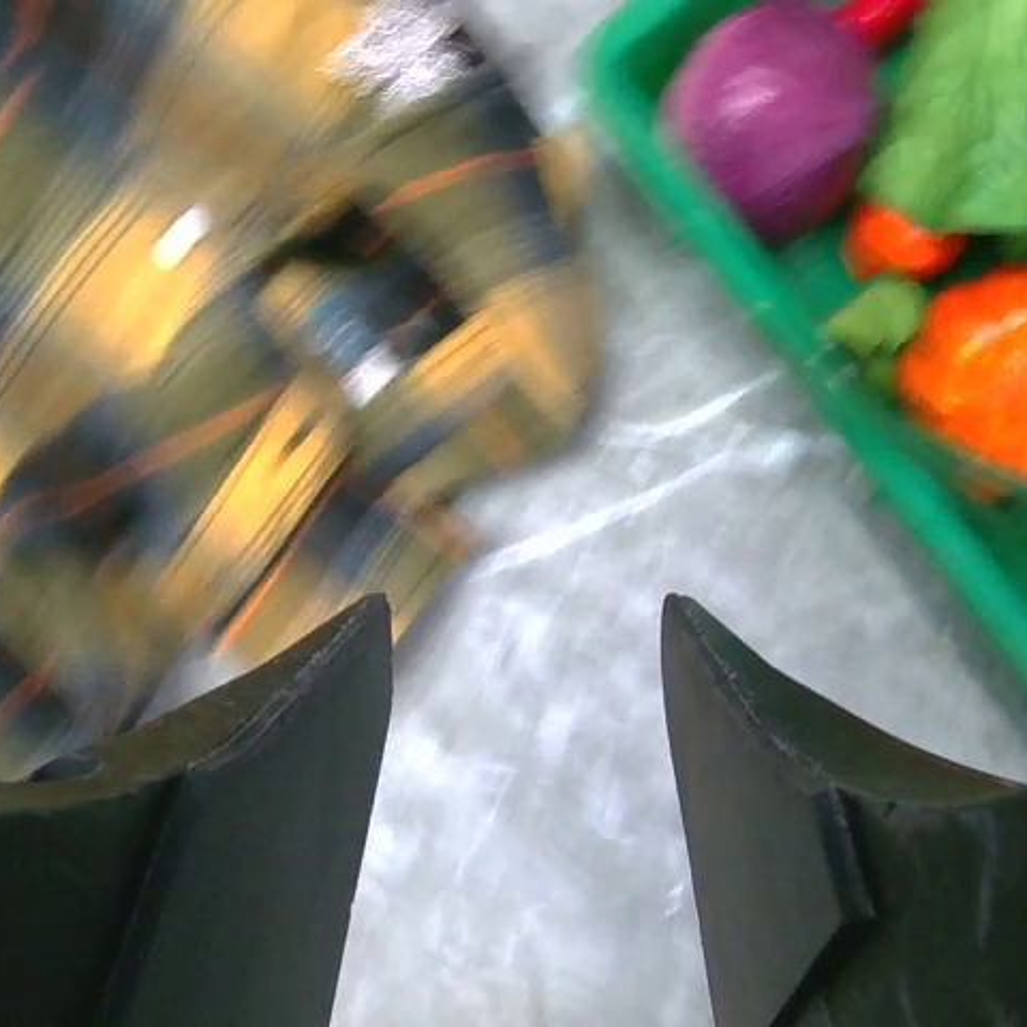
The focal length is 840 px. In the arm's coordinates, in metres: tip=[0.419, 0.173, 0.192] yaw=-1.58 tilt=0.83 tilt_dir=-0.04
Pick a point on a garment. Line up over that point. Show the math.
Garment: at (210, 300)
Spot straight below the gripper: (529, 536)
Error right in the picture ≈ -0.108 m
Error up in the picture ≈ 0.083 m
Picture right, in the arm's axes = (cos(yaw), sin(yaw)) = (cos(-1.58), sin(-1.58)) = (-0.009, -1.000)
Picture up, in the arm's axes = (-sin(yaw), cos(yaw)) = (1.000, -0.009)
Move = error right * picture right + error up * picture up = -0.108 * (-0.009, -1.000) + 0.083 * (1.000, -0.009) = (0.084, 0.107) m
New position = tip + move = (0.419, 0.173) + (0.084, 0.107) = (0.503, 0.280) m
Length of the move = sqrt(0.084^2 + 0.107^2) = 0.136 m
Already lined up (within 0.02 m)? 0.136 >= 0.02, so no
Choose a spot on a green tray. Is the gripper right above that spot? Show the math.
Green tray: at (625, 73)
Spot straight below the gripper: (529, 536)
Error right in the picture ≈ 0.031 m
Error up in the picture ≈ 0.152 m
Picture right, in the arm's axes = (cos(yaw), sin(yaw)) = (cos(-1.58), sin(-1.58)) = (-0.009, -1.000)
Picture up, in the arm's axes = (-sin(yaw), cos(yaw)) = (1.000, -0.009)
Move = error right * picture right + error up * picture up = 0.031 * (-0.009, -1.000) + 0.152 * (1.000, -0.009) = (0.152, -0.032) m
New position = tip + move = (0.419, 0.173) + (0.152, -0.032) = (0.571, 0.141) m
Length of the move = sqrt(0.152^2 + (-0.032)^2) = 0.155 m
Lined up (within 0.02 m)? 0.155 >= 0.02, so no
